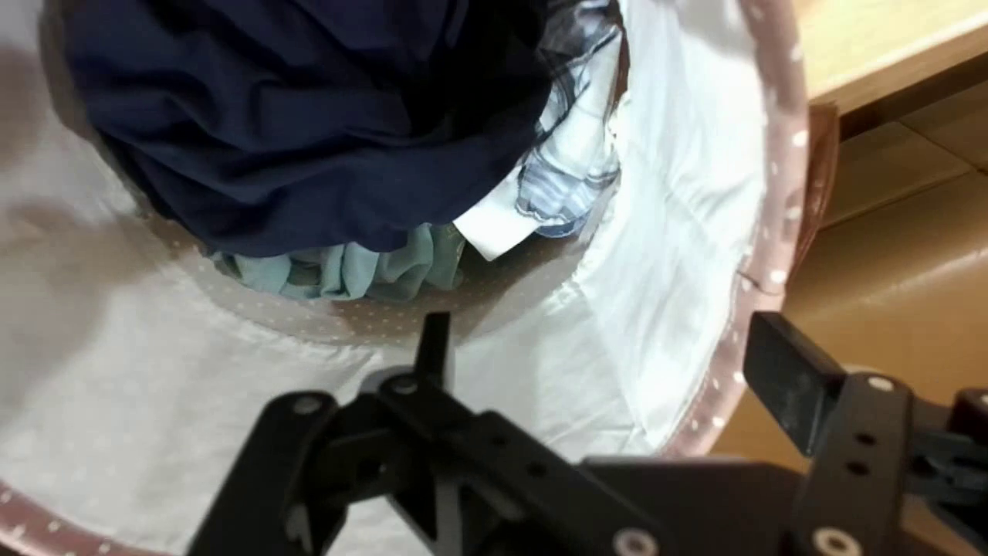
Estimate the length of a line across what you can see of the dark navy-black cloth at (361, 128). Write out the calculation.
Real span ≈ 24.6 cm
Endpoints: (95, 128), (533, 128)
Apparent span = 533 − 95 = 438 px
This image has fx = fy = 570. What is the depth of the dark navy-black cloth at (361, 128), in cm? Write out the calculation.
Depth = focal length × real span ÷ apparent span = 570 × 24.6 ÷ 438 = 32.0 cm
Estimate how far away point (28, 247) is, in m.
0.287
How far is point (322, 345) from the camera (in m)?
0.444
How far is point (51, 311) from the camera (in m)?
0.293
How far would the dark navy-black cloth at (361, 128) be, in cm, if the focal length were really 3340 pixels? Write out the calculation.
Depth = focal length × real span ÷ apparent span = 3340 × 24.6 ÷ 438 = 187.6 cm
